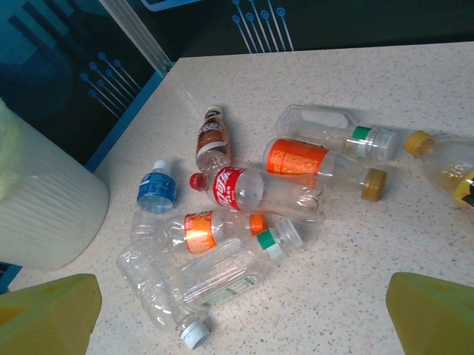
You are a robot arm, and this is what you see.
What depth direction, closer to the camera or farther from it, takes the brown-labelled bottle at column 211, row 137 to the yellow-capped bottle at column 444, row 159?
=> closer
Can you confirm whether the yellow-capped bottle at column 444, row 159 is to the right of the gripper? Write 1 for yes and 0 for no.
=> 1
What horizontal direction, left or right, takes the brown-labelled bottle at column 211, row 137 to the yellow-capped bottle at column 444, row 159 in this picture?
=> right
